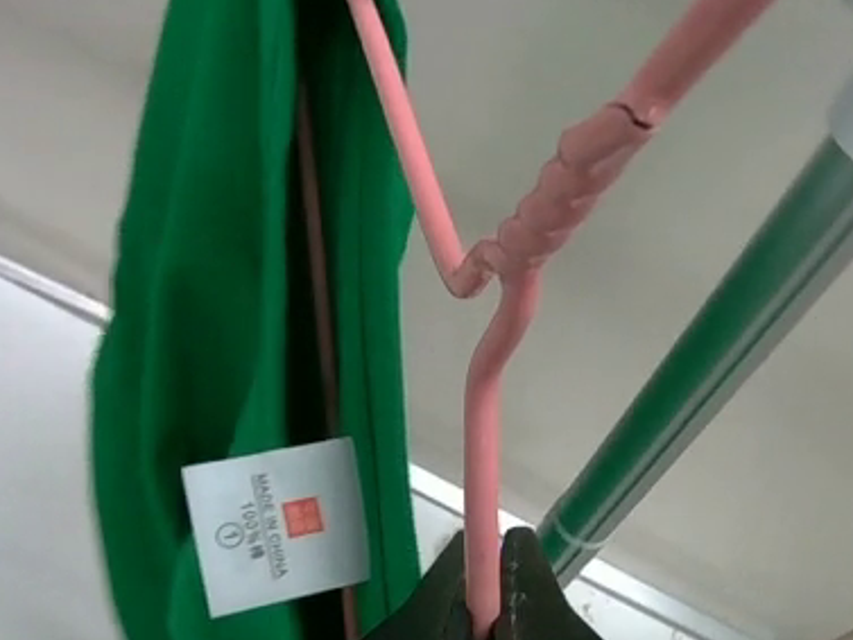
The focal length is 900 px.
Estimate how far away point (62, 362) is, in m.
0.67
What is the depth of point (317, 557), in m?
0.17
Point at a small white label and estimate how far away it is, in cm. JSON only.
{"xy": [281, 532], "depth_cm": 17.0}
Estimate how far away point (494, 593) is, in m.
0.11
